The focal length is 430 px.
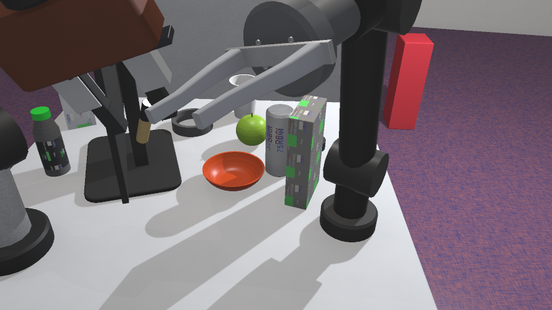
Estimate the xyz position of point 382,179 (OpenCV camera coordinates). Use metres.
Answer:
(0.164, 0.038, 0.664)

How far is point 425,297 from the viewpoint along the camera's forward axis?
1.970 ft

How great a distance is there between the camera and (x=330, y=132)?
0.98m

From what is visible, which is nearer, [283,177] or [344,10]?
[344,10]

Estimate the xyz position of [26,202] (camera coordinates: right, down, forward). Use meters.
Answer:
(-0.434, 0.082, 0.748)

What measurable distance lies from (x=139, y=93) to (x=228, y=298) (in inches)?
41.99

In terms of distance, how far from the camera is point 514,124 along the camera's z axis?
259.7 centimetres

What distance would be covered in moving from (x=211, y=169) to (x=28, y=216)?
0.31 metres

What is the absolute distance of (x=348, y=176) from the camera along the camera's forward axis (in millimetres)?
630

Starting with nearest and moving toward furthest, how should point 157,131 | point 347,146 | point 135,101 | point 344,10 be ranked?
point 344,10 < point 347,146 < point 135,101 < point 157,131

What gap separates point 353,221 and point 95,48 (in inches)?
19.24

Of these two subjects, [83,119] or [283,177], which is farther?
[83,119]

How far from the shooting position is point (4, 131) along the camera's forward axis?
552 mm

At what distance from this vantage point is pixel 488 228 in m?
1.82

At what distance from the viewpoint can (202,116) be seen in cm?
25.3

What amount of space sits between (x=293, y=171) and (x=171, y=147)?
30.4cm

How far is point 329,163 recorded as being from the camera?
64.1 cm

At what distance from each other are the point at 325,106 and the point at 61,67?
0.49 meters

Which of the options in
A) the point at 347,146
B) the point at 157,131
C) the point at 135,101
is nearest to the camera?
the point at 347,146

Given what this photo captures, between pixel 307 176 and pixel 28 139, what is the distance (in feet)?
6.96

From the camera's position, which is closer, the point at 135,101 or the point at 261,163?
the point at 135,101

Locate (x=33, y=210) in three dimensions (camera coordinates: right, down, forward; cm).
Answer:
(-38.2, 8.8, 67.8)

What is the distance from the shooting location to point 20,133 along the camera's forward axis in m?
0.57
